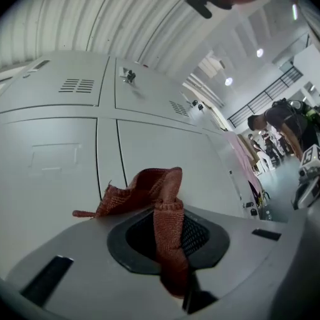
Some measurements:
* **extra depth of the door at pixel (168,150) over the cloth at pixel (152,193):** 2.7 inches
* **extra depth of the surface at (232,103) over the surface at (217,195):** 153.9 inches
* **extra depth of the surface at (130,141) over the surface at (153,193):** 1.4 inches
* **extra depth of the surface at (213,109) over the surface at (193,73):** 62.3 inches
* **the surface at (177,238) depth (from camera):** 2.9 inches
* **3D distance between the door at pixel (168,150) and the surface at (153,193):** 3.6 inches
